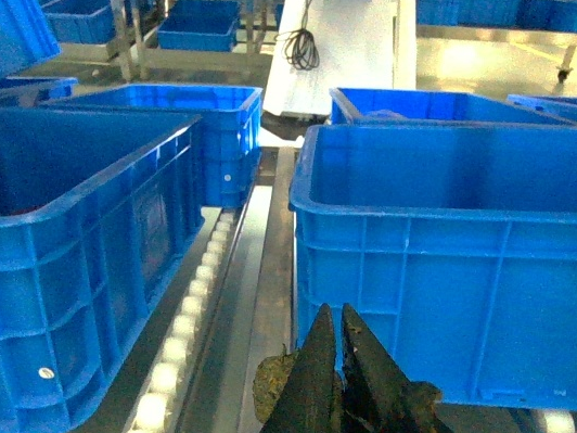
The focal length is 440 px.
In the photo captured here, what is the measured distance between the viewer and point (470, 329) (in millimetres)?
314

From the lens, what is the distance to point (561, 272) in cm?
29.2

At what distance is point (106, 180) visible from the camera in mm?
321

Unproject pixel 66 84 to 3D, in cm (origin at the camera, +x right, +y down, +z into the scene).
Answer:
(-49.8, -29.8, 99.9)

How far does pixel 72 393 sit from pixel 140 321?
0.116m

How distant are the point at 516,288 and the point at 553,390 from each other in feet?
0.350

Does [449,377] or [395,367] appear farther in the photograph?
[449,377]

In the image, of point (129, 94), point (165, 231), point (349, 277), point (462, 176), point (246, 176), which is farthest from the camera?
point (129, 94)

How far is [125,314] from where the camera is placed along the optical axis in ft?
1.281

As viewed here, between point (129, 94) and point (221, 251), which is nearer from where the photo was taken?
point (221, 251)

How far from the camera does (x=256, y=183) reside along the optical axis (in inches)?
31.98

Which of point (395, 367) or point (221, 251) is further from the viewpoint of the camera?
point (221, 251)

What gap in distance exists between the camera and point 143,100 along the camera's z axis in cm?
106.8

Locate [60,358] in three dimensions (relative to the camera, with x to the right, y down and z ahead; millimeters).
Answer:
(-156, 97, 300)

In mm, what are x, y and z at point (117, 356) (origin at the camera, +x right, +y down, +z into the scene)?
(-141, 116, 363)

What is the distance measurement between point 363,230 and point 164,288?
0.926 ft

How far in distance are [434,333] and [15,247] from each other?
281 millimetres

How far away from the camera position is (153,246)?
46.7cm

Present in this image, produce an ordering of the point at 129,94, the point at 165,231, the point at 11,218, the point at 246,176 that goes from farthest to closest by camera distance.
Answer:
the point at 129,94, the point at 246,176, the point at 165,231, the point at 11,218

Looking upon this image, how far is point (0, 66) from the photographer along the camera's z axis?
0.845 metres

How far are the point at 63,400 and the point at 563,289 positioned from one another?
0.353 meters

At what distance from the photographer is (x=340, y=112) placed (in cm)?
80.7

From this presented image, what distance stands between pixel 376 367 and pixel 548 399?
0.332 m
